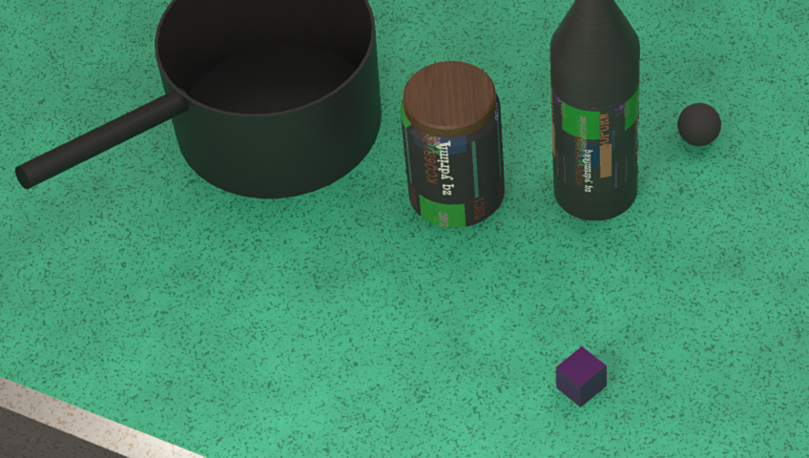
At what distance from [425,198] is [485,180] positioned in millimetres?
58

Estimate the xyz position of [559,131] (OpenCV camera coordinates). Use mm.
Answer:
(134, -85, 2002)

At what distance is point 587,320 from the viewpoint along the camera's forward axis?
6.561 ft

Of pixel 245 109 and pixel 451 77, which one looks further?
pixel 245 109

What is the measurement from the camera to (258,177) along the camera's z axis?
2089 millimetres

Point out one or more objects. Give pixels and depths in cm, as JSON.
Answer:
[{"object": "pot", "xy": [253, 78], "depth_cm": 220.3}, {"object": "ball", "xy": [699, 124], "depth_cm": 208.7}]

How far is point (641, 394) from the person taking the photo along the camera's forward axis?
194.7cm

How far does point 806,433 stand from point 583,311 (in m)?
0.223

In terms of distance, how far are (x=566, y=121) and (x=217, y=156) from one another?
32.4 centimetres

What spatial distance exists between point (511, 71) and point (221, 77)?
0.907 ft

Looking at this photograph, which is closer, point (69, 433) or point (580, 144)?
point (69, 433)

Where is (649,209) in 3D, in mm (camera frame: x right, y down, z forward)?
(219, -18, 2074)

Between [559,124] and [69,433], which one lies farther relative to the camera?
[559,124]

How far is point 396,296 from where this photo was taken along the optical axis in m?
2.030

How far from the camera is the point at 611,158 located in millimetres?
2007

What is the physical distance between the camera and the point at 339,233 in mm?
2080

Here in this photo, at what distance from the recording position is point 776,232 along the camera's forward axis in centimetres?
204.7

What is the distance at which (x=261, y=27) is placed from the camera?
86.99 inches
